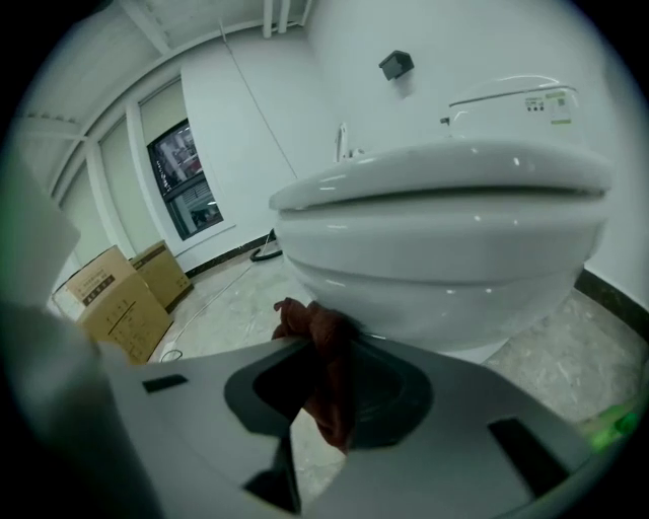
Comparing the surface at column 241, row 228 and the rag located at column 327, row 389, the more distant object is the surface at column 241, row 228.
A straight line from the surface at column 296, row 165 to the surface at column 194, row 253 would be 1.53 meters long.
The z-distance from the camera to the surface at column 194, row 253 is 1.44 meters.
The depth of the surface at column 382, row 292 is 0.09 meters.
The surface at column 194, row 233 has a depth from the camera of 1.58 meters.
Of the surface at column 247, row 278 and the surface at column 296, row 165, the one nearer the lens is the surface at column 247, row 278.
